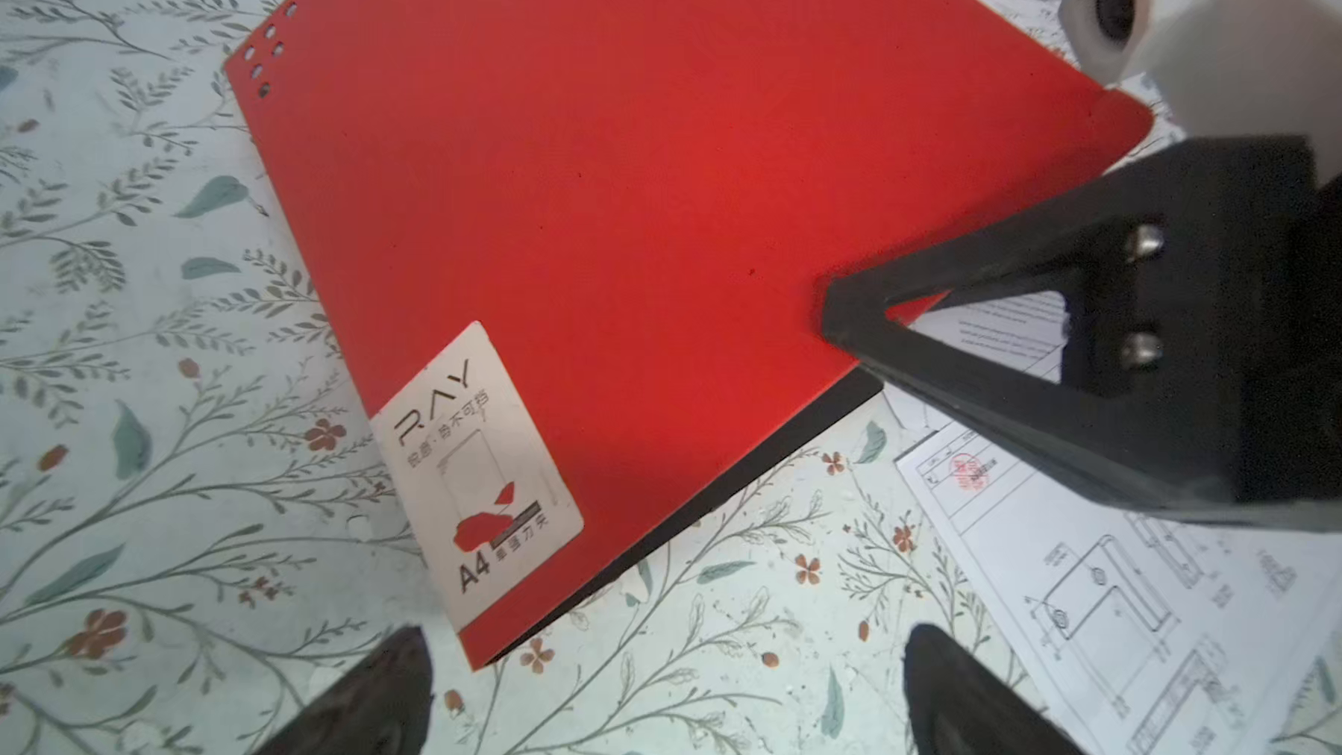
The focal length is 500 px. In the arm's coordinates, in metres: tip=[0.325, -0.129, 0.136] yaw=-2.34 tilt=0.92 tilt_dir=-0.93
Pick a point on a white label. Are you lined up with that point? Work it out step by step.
White label: pixel (489, 506)
Spot straight below the gripper: (606, 639)
Error right in the picture ~ -0.045 m
Error up in the picture ~ 0.040 m
Picture right, in the arm's axes = (cos(yaw), sin(yaw)) = (cos(-2.34), sin(-2.34)) = (-0.696, -0.718)
Picture up, in the arm's axes = (-sin(yaw), cos(yaw)) = (0.718, -0.696)
Move = error right * picture right + error up * picture up = -0.045 * (-0.696, -0.718) + 0.040 * (0.718, -0.696) = (0.060, 0.004) m
Goal = tip + move = (0.325, -0.129) + (0.060, 0.004) = (0.385, -0.125) m
Length of the move = sqrt(0.060**2 + 0.004**2) = 0.060 m
Lined up (within 0.02 m)? 0.060 >= 0.02, so no
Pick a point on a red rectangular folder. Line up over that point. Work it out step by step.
Red rectangular folder: pixel (589, 139)
Spot straight below the gripper: (606, 639)
Error right in the picture ~ -0.022 m
Error up in the picture ~ 0.151 m
Picture right, in the arm's axes = (cos(yaw), sin(yaw)) = (cos(-2.34), sin(-2.34)) = (-0.696, -0.718)
Picture up, in the arm's axes = (-sin(yaw), cos(yaw)) = (0.718, -0.696)
Move = error right * picture right + error up * picture up = -0.022 * (-0.696, -0.718) + 0.151 * (0.718, -0.696) = (0.124, -0.089) m
Goal = tip + move = (0.325, -0.129) + (0.124, -0.089) = (0.449, -0.218) m
Length of the move = sqrt(0.124**2 + (-0.089)**2) = 0.153 m
Lined up before moving (within 0.02 m)? 0.153 >= 0.02, so no
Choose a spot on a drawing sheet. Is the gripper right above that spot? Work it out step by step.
Drawing sheet: pixel (1166, 627)
Spot straight below the gripper: (606, 639)
Error right in the picture ~ 0.310 m
Error up in the picture ~ 0.000 m
Picture right, in the arm's axes = (cos(yaw), sin(yaw)) = (cos(-2.34), sin(-2.34)) = (-0.696, -0.718)
Picture up, in the arm's axes = (-sin(yaw), cos(yaw)) = (0.718, -0.696)
Move = error right * picture right + error up * picture up = 0.310 * (-0.696, -0.718) + 0.000 * (0.718, -0.696) = (-0.216, -0.223) m
Goal = tip + move = (0.325, -0.129) + (-0.216, -0.223) = (0.109, -0.352) m
Length of the move = sqrt((-0.216)**2 + (-0.223)**2) = 0.310 m
Lined up (within 0.02 m)? 0.310 >= 0.02, so no
